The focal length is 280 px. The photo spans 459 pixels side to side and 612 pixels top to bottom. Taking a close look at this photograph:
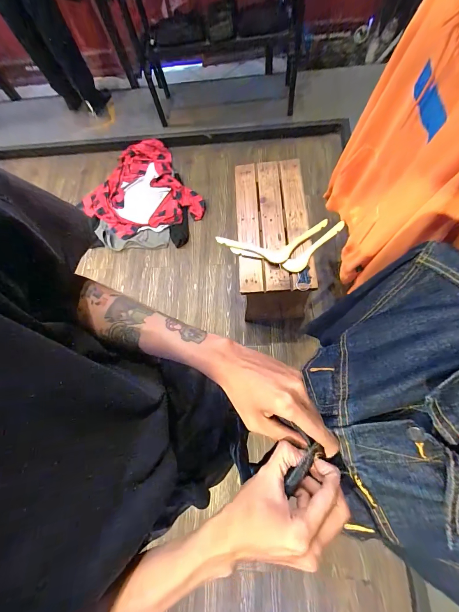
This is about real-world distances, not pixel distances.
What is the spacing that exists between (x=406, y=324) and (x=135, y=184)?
71.70 inches

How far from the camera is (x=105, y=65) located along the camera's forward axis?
213.3 centimetres

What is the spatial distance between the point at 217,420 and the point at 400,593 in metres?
1.22

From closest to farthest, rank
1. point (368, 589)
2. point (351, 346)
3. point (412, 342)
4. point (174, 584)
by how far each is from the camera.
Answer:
point (174, 584)
point (412, 342)
point (351, 346)
point (368, 589)

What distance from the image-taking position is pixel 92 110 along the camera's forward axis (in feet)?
6.65

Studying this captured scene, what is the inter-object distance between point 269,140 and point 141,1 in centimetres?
95.3

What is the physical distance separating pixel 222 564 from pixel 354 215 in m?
1.01

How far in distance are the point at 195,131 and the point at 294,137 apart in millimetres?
646

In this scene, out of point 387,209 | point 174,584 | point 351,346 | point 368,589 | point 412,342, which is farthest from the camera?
point 368,589

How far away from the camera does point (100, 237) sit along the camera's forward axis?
1.69 meters

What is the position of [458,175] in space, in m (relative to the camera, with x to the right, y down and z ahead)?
(0.414, -0.236, 0.504)

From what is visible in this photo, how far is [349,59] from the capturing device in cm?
183.3

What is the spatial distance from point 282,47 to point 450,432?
85.50 inches

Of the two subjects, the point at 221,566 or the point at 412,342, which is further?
the point at 412,342

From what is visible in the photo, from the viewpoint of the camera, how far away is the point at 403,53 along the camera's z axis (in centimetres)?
65.3

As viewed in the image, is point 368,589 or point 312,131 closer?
point 368,589

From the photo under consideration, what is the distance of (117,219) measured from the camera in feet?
5.59

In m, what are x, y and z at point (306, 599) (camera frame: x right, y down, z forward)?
(0.313, 1.198, 1.137)

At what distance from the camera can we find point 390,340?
0.33m

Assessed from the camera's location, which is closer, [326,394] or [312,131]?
[326,394]

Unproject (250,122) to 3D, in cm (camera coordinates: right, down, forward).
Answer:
(13.1, -115.9, 176.4)

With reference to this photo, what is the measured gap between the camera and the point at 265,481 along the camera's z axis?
274mm

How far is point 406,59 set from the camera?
0.64 meters
